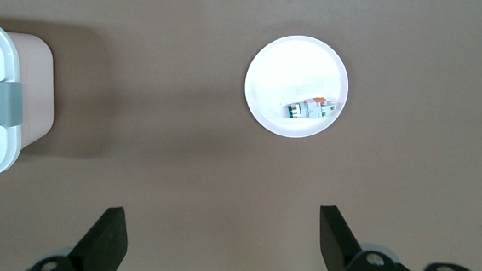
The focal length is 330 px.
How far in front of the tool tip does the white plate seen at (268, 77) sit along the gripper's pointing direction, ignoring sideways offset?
44.0 cm in the pointing direction.
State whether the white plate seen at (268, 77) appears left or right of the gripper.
From what I can see, right.
